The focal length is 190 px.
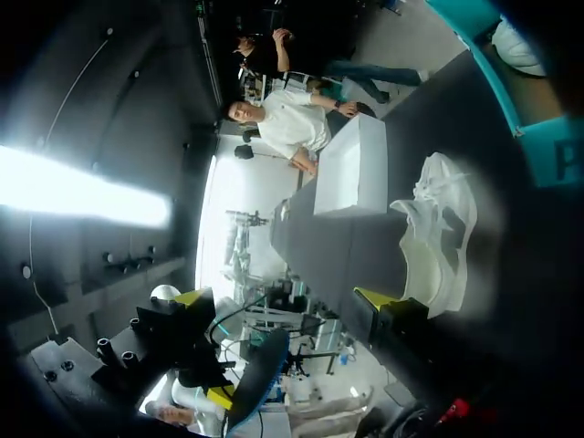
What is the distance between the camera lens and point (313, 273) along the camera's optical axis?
40.71 inches

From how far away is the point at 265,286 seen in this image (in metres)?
4.03

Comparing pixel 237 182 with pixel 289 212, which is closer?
pixel 289 212

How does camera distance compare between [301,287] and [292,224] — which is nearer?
[292,224]

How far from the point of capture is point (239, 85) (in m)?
4.13

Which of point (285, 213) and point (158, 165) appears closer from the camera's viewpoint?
point (285, 213)

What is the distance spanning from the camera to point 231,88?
415.6cm

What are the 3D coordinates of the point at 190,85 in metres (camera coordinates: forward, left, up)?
(2.755, 1.883, 2.686)

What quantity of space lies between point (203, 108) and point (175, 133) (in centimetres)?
111.8

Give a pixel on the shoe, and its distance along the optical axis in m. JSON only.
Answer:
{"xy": [441, 238], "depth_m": 0.208}

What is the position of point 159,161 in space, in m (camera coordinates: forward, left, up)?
(2.875, 2.328, 1.111)

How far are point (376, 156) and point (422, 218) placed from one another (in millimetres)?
325

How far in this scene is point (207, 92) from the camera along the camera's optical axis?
3.46 metres

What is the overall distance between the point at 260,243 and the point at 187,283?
217.0cm

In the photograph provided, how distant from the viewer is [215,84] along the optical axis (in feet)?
11.21

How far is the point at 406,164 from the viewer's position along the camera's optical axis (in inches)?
15.68

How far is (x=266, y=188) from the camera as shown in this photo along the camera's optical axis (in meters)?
4.65

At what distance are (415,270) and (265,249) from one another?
4203mm

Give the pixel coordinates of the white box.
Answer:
(359, 166)
